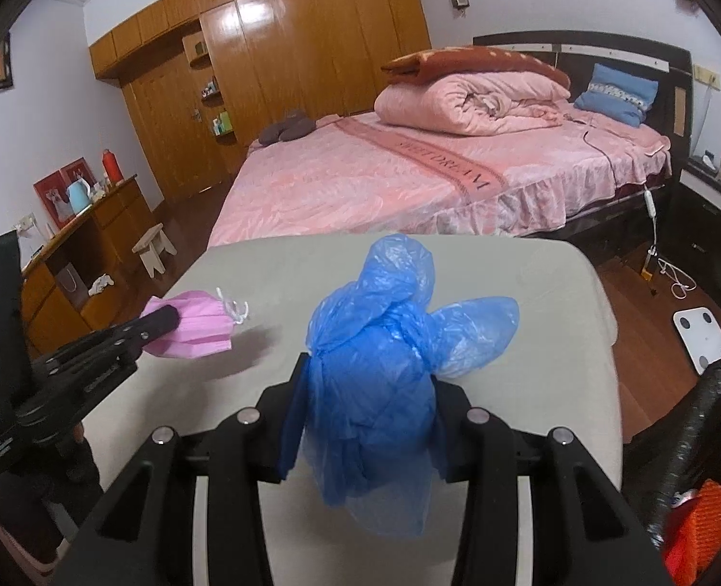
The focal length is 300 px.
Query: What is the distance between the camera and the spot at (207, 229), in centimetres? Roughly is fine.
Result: 207 centimetres
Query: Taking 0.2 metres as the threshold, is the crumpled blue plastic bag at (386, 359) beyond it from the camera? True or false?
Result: false
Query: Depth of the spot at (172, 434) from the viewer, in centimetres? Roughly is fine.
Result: 6 centimetres
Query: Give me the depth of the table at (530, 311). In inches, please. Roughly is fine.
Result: 9 inches
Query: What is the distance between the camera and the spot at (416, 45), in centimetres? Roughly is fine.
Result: 231 centimetres
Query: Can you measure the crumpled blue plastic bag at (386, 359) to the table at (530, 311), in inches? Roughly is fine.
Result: 7 inches
